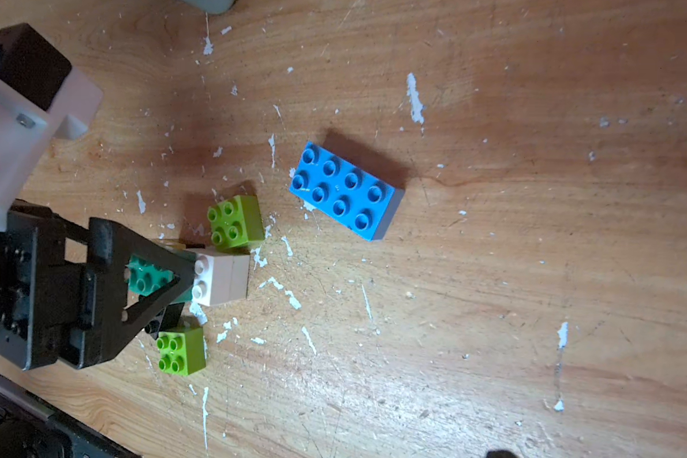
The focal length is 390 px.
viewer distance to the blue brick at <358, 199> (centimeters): 22.1
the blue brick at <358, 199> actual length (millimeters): 66
